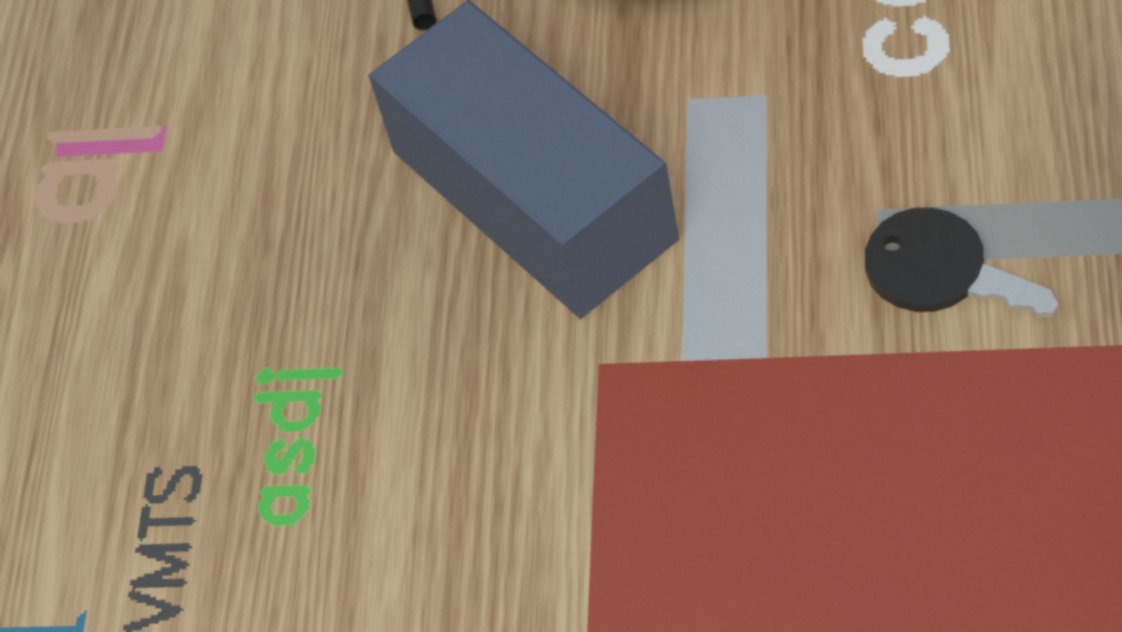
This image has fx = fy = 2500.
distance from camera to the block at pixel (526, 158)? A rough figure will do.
The z-distance from the camera to the block at pixel (526, 158) is 0.55 meters.
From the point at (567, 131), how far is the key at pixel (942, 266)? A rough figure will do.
Measured point to point, the point at (567, 131) and the key at pixel (942, 266) are 0.09 meters apart.
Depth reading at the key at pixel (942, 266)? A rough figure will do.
The key at pixel (942, 266) lies at roughly 0.55 meters from the camera.
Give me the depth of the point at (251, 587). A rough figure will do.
The point at (251, 587) lies at roughly 0.54 meters from the camera.
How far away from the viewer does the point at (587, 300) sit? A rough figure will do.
From where the picture was taken, the point at (587, 300) is about 0.56 meters away.
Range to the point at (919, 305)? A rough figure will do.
Seen from the camera, the point at (919, 305) lies at a depth of 0.55 meters.
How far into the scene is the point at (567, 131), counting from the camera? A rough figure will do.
Relative to the camera, the point at (567, 131) sits at a depth of 0.55 meters.
